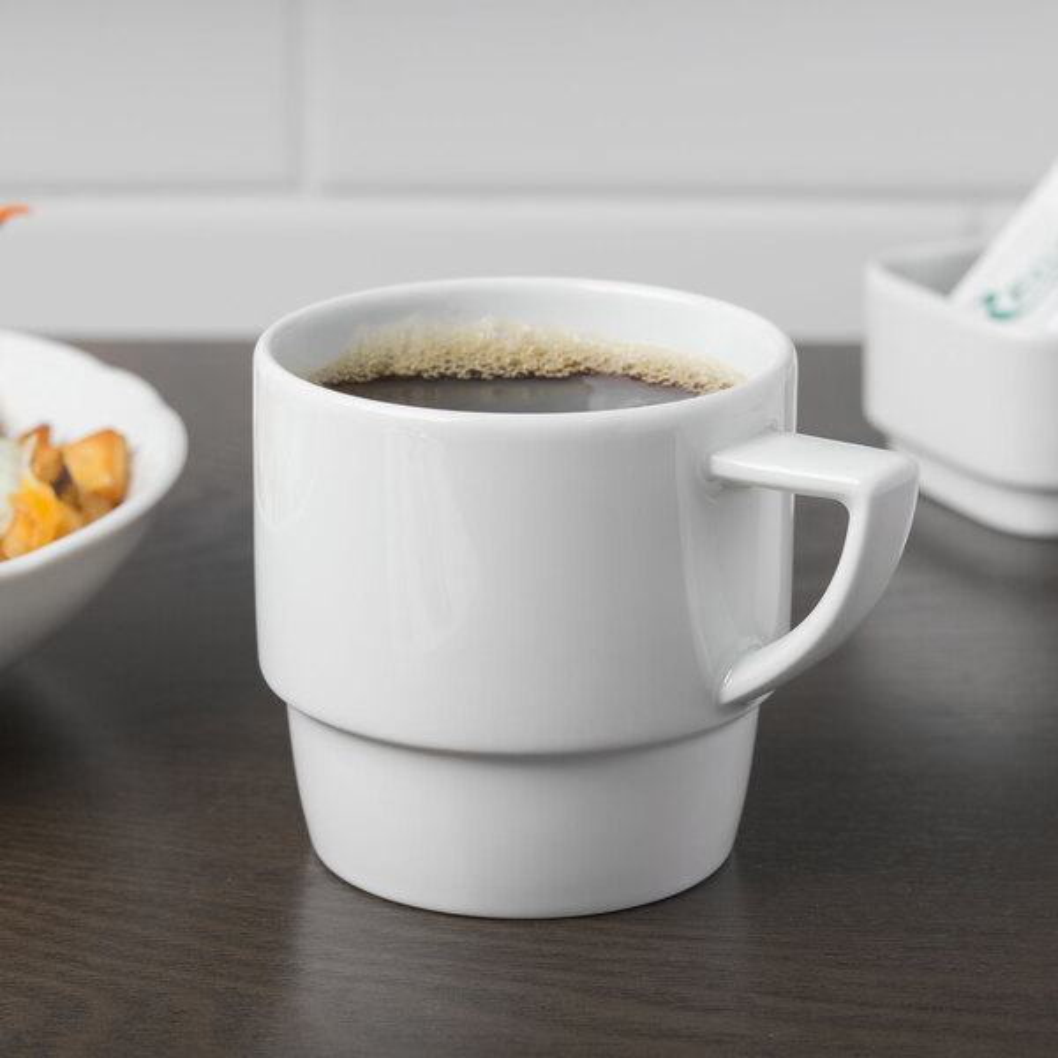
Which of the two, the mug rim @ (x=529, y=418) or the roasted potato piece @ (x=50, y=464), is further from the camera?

The roasted potato piece

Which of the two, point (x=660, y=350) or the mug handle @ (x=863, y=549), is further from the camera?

Point (x=660, y=350)

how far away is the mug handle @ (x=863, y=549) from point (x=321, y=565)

~84 millimeters

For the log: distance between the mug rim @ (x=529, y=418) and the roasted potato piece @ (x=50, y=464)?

~176 millimeters

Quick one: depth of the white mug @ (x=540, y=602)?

~404 millimeters

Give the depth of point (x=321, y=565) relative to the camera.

~416 millimeters

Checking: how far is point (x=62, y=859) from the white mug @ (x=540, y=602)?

~103 millimeters

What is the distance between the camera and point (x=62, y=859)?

~451 millimeters

